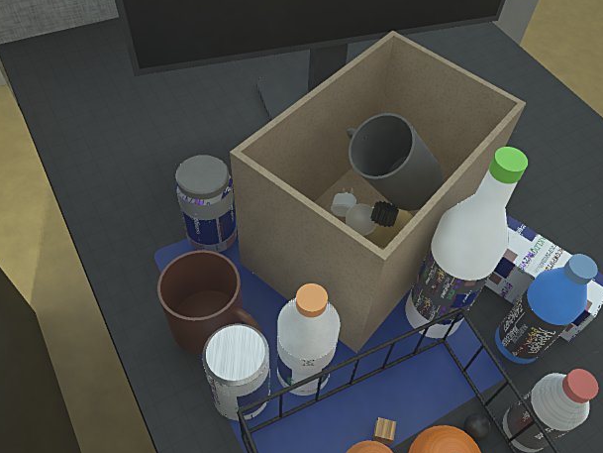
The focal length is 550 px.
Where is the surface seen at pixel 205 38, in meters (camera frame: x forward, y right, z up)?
(0.775, -0.133, 0.262)

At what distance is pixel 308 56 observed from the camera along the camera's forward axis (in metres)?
1.023

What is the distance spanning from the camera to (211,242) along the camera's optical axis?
73.5 cm

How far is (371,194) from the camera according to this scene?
0.832m

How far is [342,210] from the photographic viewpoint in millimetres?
748

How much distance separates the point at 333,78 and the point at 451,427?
0.418 m

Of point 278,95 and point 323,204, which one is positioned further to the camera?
point 278,95

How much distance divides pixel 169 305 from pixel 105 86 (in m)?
0.460

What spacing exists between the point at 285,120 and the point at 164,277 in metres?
0.224

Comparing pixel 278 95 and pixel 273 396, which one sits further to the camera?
pixel 278 95

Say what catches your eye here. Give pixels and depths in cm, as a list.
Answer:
- can [237,369]: 54.3 cm
- mug [201,296]: 72.0 cm
- bottle [306,338]: 54.0 cm
- plug [343,202]: 74.2 cm

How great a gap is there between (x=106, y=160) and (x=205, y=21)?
0.262 metres

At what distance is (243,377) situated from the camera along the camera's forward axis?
21.19 inches

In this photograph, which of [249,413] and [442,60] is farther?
[442,60]

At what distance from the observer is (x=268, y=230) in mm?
632

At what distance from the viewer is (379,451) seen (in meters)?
0.564

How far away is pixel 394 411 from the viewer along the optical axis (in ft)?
2.111

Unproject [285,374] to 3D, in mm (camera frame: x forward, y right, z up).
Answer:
(619, -18, -166)
